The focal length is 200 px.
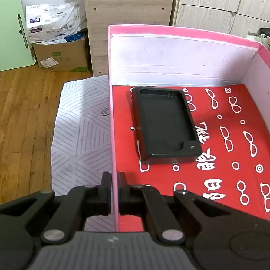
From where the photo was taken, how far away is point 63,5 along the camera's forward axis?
0.940 m

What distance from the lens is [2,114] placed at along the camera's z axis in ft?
3.508

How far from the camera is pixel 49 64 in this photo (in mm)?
1219

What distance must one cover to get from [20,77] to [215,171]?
57.03 inches

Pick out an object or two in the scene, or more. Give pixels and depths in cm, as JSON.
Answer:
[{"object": "green folding board", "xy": [7, 33], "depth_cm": 105.6}, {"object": "wooden cabinet", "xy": [131, 9], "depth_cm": 88.5}, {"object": "pink box", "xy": [184, 33], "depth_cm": 19.9}, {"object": "flat black rectangular tray", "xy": [166, 122], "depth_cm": 21.2}]

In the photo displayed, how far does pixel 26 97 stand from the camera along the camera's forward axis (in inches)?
45.15

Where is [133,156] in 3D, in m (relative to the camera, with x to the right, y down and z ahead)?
(-0.002, 0.021, 0.196)

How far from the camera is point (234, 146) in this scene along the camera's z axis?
21.6cm

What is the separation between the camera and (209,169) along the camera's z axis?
199 mm

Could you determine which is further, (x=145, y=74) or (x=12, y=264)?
(x=145, y=74)

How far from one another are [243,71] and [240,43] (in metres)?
0.052

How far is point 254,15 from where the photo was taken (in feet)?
2.959

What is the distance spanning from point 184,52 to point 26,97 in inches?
47.30

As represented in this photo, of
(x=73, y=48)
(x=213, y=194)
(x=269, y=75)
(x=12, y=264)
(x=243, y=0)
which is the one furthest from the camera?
(x=73, y=48)

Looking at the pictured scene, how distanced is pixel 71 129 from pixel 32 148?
88.2 centimetres

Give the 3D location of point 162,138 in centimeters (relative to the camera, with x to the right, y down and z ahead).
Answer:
(2.8, 0.4, 20.0)

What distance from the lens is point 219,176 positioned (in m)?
0.196

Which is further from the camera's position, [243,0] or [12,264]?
[243,0]
